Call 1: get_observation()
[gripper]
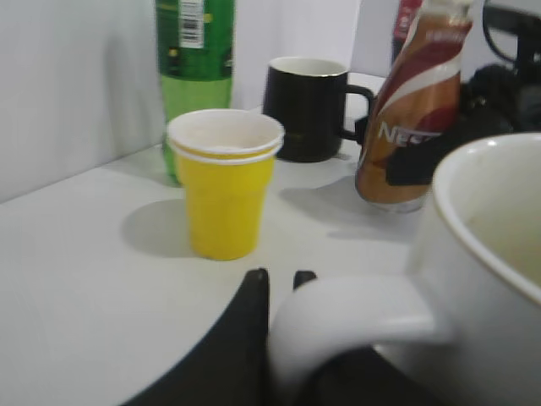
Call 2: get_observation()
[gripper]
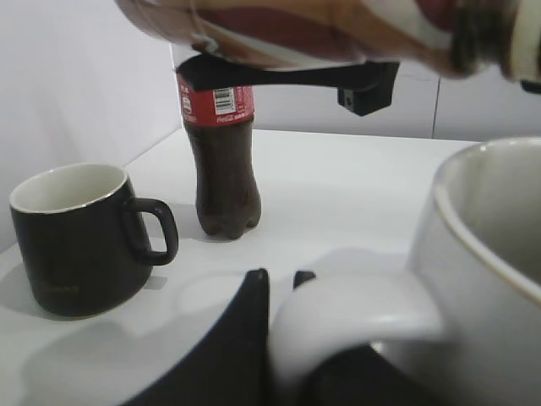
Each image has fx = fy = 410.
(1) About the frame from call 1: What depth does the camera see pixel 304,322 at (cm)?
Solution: Around 7.0 centimetres.
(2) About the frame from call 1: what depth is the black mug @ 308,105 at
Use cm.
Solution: It's about 39.0 centimetres away.
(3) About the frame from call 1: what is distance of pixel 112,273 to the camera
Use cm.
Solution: 25.6 centimetres, roughly.
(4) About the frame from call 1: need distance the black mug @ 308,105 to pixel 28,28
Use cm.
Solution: About 22.9 centimetres.
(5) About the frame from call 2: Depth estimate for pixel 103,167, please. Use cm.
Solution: I'd estimate 33.5 centimetres.
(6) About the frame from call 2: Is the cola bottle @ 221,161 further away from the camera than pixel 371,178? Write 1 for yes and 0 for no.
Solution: 0
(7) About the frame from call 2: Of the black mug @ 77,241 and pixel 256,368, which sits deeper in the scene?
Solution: The black mug @ 77,241 lies farther out.
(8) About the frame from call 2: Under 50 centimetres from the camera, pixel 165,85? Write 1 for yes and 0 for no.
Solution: 0
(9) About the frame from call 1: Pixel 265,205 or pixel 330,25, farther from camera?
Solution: Farther: pixel 330,25
